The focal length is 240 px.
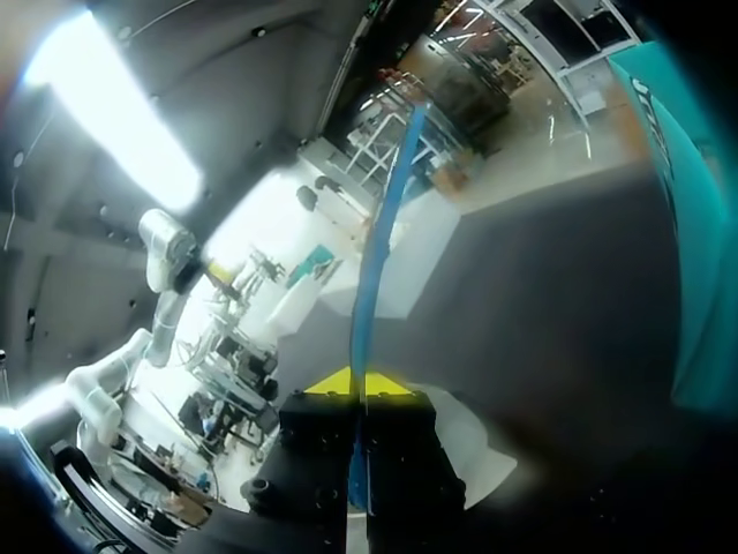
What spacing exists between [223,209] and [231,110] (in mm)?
1949

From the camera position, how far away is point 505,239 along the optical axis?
13.31 inches

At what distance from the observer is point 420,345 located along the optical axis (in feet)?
1.157

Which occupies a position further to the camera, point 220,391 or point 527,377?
point 220,391

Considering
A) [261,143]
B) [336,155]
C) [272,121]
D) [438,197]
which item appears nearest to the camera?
[438,197]

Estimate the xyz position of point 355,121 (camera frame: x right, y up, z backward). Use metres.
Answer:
(-0.123, 3.280, -4.300)

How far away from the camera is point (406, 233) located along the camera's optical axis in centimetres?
46.3

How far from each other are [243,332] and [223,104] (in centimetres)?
373.5

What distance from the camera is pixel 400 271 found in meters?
0.446

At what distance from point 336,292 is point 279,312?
0.773 metres

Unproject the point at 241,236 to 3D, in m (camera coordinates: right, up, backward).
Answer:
(-2.266, 0.828, -4.162)

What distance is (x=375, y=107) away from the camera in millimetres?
3896

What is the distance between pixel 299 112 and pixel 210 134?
1856 millimetres

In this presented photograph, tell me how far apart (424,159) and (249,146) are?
3404mm

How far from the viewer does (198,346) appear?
5.187 ft

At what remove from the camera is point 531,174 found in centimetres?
173.3

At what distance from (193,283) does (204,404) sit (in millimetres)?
3912

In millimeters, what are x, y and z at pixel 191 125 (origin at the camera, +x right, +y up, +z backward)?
(-2477, 2258, -2362)

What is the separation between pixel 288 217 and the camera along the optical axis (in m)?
4.472

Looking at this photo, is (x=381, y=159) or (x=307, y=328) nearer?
(x=307, y=328)

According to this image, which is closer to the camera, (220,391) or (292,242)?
(220,391)

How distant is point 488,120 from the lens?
3.615m

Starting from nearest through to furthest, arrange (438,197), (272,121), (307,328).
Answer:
1. (438,197)
2. (307,328)
3. (272,121)
